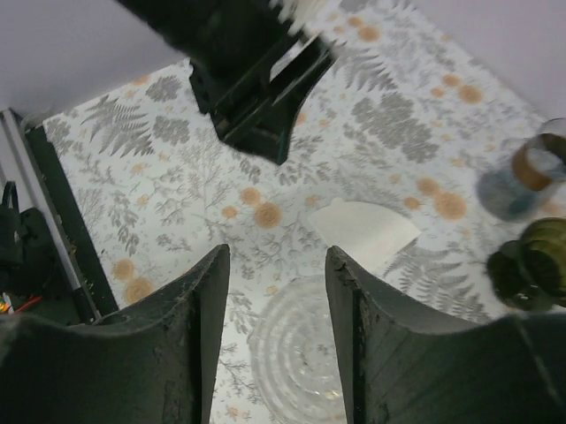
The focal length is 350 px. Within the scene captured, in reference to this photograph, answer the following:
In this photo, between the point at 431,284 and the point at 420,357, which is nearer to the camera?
the point at 420,357

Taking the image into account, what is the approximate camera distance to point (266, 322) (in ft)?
1.441

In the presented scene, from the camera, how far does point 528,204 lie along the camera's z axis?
1.486 feet

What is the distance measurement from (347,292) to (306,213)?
396 mm

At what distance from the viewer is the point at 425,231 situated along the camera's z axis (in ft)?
1.589

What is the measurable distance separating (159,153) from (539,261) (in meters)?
0.552

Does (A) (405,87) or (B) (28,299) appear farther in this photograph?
(A) (405,87)

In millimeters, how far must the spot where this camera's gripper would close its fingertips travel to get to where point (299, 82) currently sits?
136

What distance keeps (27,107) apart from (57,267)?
12.74 inches

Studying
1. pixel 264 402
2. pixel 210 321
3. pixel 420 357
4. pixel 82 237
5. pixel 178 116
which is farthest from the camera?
pixel 178 116

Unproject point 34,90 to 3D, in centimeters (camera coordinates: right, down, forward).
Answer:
(-42.3, -21.0, 58.5)

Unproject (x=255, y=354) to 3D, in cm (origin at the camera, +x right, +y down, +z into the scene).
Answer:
(-3.2, 17.4, 42.4)

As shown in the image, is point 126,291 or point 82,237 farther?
point 82,237

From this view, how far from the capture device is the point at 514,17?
0.528 metres

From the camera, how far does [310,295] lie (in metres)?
0.452

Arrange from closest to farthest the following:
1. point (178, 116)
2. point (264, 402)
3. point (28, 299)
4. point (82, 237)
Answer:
point (264, 402) < point (28, 299) < point (82, 237) < point (178, 116)

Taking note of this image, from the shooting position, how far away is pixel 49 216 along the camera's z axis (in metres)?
0.502

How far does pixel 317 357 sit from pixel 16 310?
39.0cm

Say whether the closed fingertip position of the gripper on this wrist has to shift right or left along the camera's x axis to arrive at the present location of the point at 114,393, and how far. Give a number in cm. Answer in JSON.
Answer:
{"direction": "left", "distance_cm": 2.4}

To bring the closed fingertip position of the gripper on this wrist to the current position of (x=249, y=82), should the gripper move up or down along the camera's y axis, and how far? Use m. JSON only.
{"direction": "up", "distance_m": 0.106}

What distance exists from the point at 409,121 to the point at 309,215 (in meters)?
0.236

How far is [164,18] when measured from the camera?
193 millimetres

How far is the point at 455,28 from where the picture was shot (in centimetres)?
62.2

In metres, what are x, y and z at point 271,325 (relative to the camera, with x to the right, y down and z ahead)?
(-0.013, 0.142, 0.438)

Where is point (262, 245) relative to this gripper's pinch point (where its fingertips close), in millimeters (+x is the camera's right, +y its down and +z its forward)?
(-25, 27, 331)

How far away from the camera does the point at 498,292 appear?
440 mm

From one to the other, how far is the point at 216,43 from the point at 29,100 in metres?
0.557
